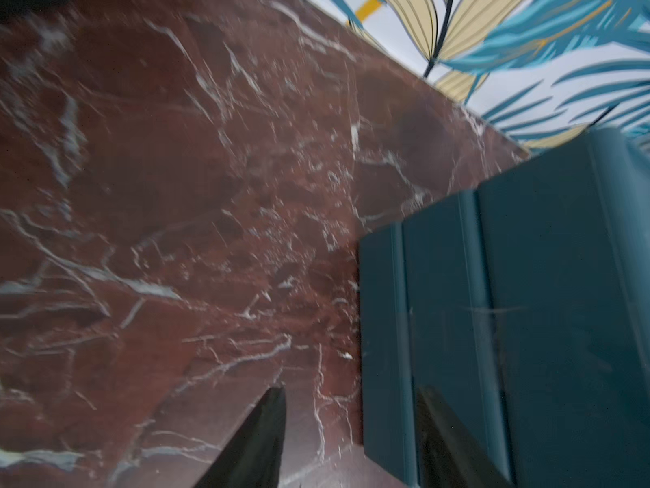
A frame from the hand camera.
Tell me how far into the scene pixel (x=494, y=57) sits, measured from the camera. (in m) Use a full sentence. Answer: Pixel (x=494, y=57) sits 0.433 m from the camera.
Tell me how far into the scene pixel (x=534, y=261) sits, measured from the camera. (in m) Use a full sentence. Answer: Pixel (x=534, y=261) sits 0.143 m from the camera.
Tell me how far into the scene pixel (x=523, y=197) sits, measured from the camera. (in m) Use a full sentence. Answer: Pixel (x=523, y=197) sits 0.151 m from the camera.
